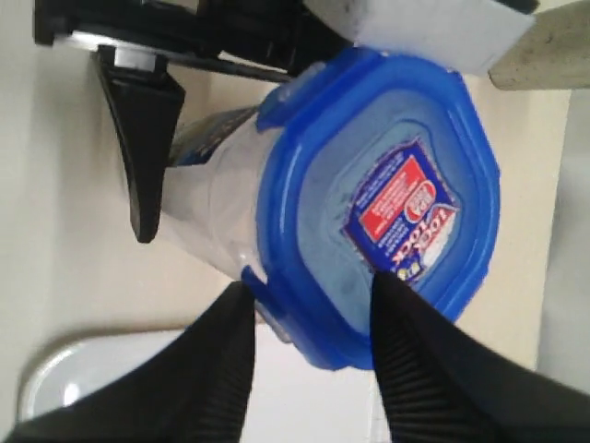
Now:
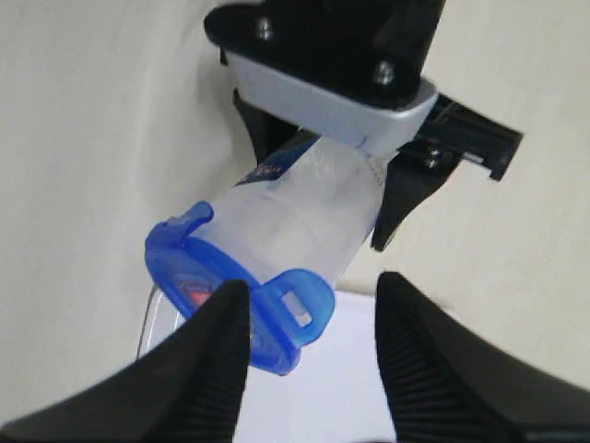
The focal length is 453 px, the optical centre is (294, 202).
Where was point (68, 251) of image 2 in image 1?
out of view
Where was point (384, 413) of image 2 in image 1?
out of view
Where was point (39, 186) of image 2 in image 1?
out of view
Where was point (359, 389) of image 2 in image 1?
[307, 429]
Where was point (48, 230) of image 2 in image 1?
out of view
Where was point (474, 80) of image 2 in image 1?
hidden
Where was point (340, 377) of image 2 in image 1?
[286, 420]
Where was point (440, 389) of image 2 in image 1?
on the gripper
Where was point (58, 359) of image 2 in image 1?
out of view
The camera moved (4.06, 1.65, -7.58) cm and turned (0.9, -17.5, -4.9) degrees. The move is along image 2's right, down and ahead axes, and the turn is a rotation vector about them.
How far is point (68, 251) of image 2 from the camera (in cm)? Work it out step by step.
Same point in image 1: out of view, so can't triangulate
Depth by eye ~ 32.1 cm
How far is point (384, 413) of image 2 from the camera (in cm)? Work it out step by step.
Same point in image 1: out of view, so can't triangulate
Depth by eye ~ 41.3 cm
